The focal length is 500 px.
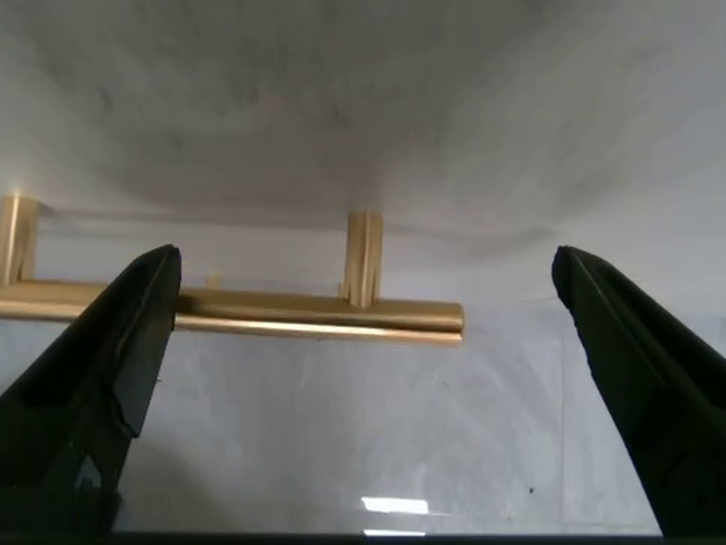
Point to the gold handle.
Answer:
(186, 306)

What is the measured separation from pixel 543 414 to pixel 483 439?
0.075m

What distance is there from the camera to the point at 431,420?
1.827 ft

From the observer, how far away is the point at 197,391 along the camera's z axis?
0.535 meters

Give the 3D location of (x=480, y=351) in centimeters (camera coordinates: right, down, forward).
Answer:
(13.1, 9.0, 56.8)

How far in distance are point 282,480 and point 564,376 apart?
0.337 meters

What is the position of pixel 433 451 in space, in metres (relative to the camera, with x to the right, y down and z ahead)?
(0.077, 0.199, 0.556)

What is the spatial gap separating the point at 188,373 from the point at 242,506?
15.7 centimetres

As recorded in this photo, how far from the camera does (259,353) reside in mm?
544

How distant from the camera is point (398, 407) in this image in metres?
0.553

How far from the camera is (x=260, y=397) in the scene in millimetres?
540

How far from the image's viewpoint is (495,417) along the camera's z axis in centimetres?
56.6

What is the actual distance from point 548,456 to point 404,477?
0.536 feet

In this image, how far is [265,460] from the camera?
1.760ft

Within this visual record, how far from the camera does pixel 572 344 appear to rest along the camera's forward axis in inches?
22.87
